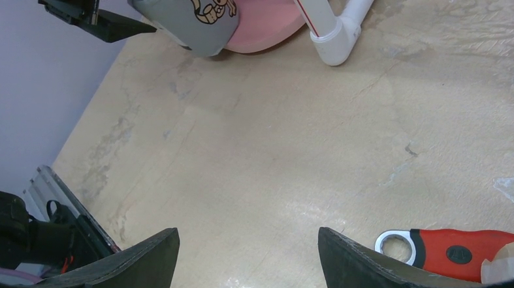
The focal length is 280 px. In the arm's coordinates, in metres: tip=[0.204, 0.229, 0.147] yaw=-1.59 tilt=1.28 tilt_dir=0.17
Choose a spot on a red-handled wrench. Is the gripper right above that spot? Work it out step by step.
Red-handled wrench: pixel (450, 251)
Where the gripper would land: (331, 261)
Offset right in the image ≈ 0.089 m
Offset up in the image ≈ -0.002 m
Image right, in the arm's axes = (cos(yaw), sin(yaw)) = (cos(-1.59), sin(-1.59)) = (-0.019, -1.000)
Image up, in the arm's axes = (-sin(yaw), cos(yaw)) = (1.000, -0.019)
Move = offset right · image right + offset up · image up = 0.089 · (-0.019, -1.000) + (-0.002) · (1.000, -0.019) = (-0.004, -0.089) m
Target = tip + move = (0.204, 0.229) + (-0.004, -0.089) = (0.200, 0.140) m
Distance to move = √((-0.004)² + (-0.089)²) = 0.089 m
Lined up (within 0.02 m)? 0.089 ≥ 0.02, so no
